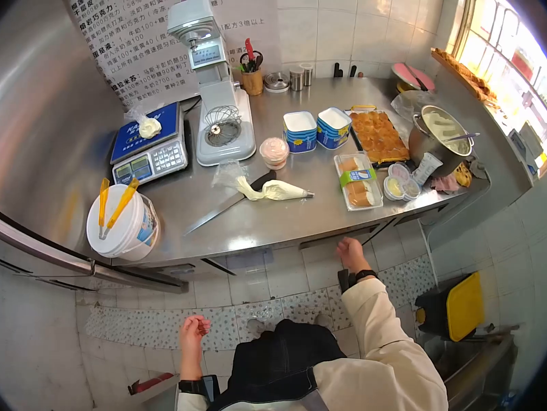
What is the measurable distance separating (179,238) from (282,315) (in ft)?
2.801

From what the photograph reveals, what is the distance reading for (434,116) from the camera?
1.870 feet

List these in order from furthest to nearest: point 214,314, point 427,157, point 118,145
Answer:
point 214,314 > point 118,145 > point 427,157

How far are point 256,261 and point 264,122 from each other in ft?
2.741

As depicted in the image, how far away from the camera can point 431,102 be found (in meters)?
0.681

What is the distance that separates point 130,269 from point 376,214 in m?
0.922

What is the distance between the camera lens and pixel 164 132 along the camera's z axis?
2.209ft

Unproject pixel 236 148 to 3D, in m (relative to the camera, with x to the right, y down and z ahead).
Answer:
(-0.127, -0.200, 0.713)

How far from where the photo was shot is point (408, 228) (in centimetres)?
133.9

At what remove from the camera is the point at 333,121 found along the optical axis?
2.149 ft

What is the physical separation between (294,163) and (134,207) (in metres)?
0.590

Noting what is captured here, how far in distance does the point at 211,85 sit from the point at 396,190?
759mm

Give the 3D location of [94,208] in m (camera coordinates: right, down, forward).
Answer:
(-0.573, 0.008, 0.495)

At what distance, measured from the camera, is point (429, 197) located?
2.064 feet

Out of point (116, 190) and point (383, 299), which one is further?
point (116, 190)

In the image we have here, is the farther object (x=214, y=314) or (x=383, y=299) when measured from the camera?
(x=214, y=314)

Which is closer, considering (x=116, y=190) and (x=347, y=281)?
(x=347, y=281)

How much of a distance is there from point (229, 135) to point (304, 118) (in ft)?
0.891

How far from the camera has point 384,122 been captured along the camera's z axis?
757 mm

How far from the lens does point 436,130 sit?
615mm

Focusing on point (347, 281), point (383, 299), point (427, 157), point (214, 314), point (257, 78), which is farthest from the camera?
point (214, 314)

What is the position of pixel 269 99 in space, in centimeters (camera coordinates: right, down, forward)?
(-1.6, -53.0, 96.0)

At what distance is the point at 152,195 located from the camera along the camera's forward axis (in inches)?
27.41
